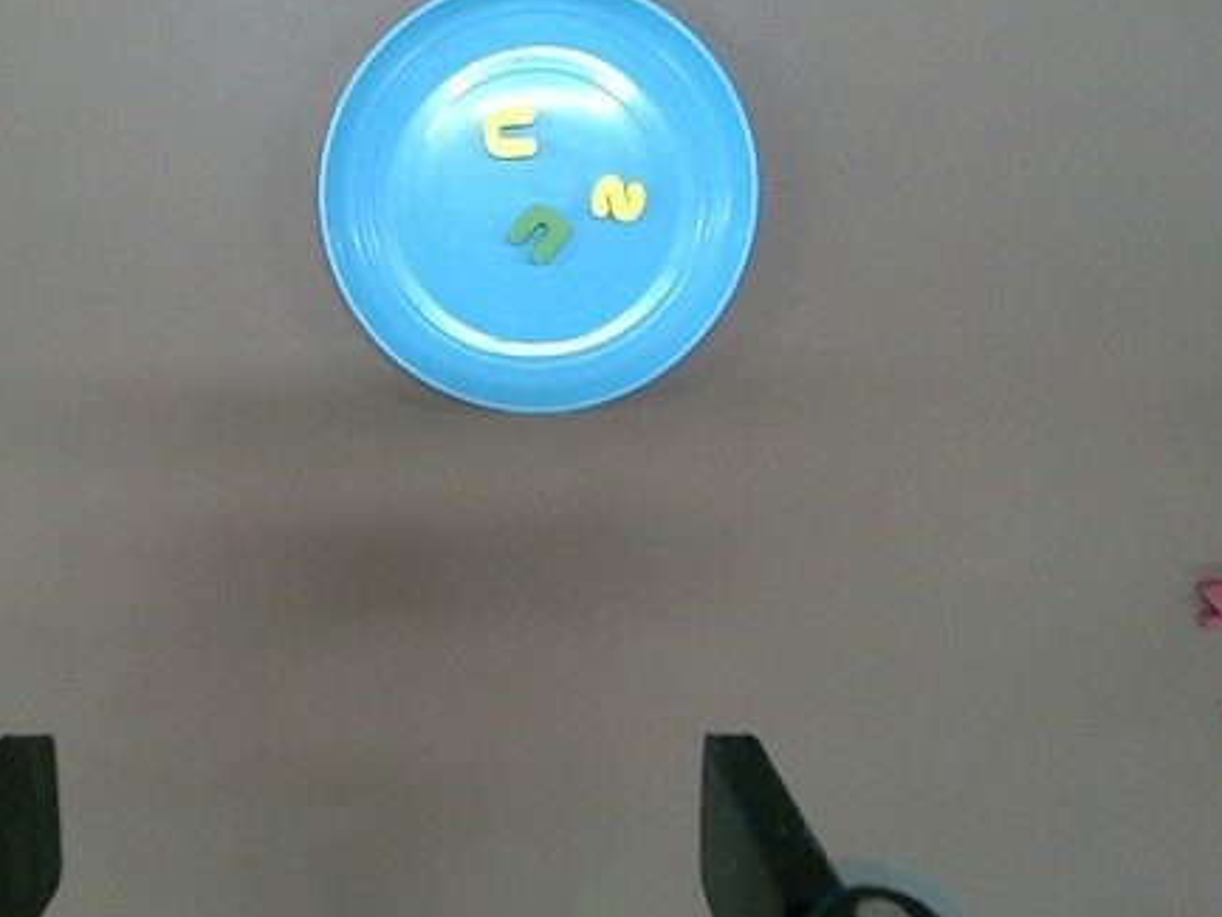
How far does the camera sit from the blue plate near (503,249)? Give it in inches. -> 20.3 in.
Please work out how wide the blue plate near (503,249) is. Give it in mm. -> About 196 mm across.
